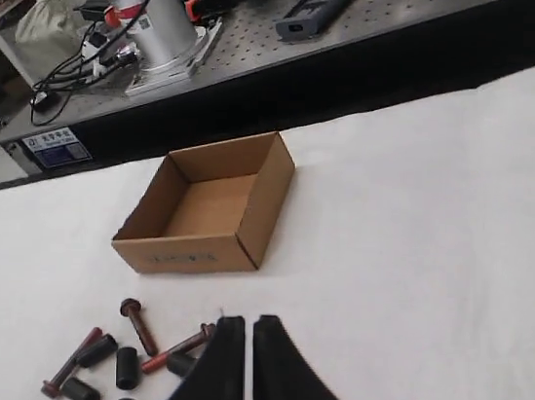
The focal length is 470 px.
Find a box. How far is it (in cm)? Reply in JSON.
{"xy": [204, 209], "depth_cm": 54.0}
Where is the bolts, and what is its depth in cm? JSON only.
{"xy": [137, 323], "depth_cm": 43.8}
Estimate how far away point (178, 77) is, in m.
0.710
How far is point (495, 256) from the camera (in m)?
0.343
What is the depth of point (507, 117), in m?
0.437
